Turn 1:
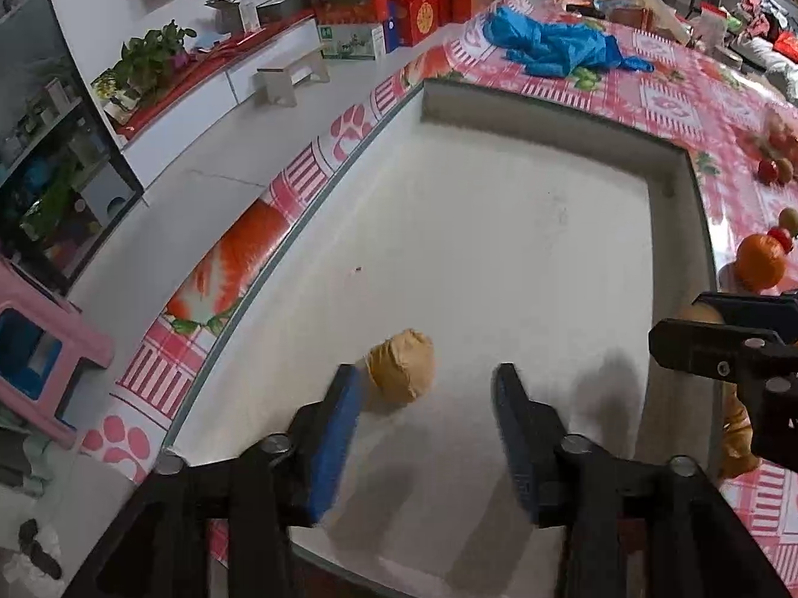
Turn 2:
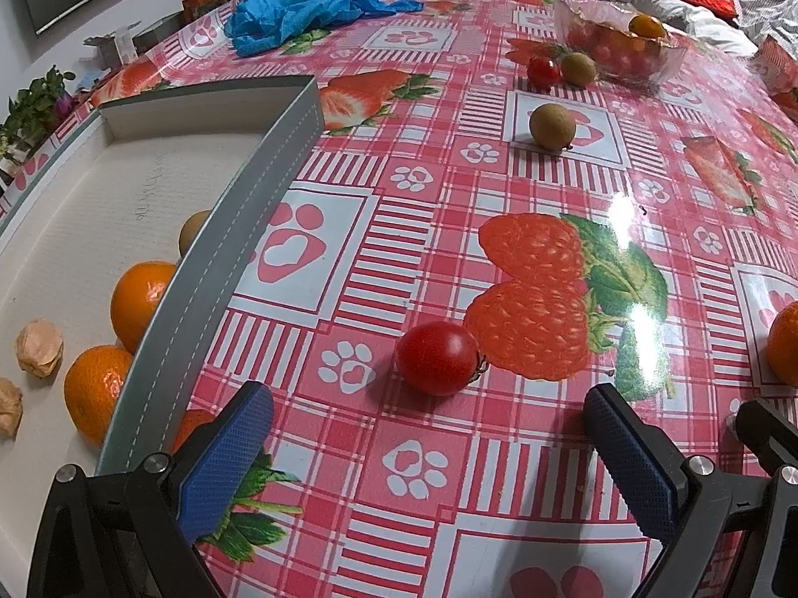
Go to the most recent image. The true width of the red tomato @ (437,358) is 23 mm.
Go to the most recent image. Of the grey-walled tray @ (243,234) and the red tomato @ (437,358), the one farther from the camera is the grey-walled tray.
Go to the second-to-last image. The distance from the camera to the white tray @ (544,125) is 248 mm.
